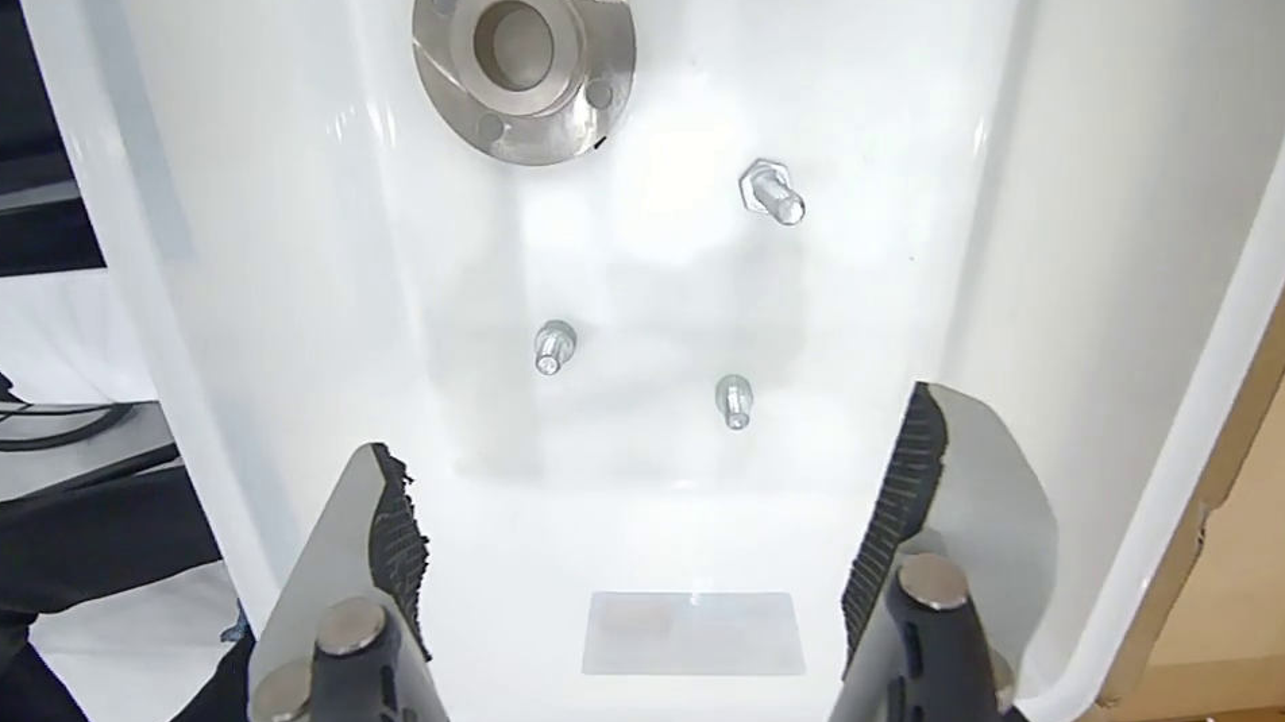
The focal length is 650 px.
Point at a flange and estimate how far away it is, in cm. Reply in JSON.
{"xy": [525, 29], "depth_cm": 14.9}
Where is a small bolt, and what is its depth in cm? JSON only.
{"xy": [555, 340], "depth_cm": 20.5}
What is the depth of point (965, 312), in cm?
20.6
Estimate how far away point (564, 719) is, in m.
0.162
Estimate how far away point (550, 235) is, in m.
0.192
